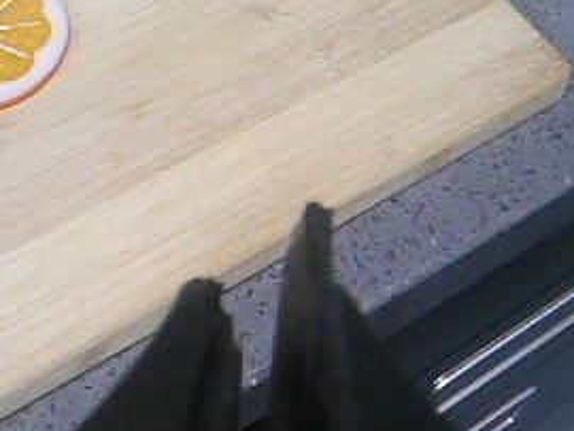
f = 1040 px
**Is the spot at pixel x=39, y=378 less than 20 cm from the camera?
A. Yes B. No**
B.

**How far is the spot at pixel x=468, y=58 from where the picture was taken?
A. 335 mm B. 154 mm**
A.

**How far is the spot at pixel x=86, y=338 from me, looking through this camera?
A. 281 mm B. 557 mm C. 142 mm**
A.

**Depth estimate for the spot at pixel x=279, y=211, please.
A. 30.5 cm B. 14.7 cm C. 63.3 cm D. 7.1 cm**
A.

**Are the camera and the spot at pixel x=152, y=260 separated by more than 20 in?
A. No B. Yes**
A.

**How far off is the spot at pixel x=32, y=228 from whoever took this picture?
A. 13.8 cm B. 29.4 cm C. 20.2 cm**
B.

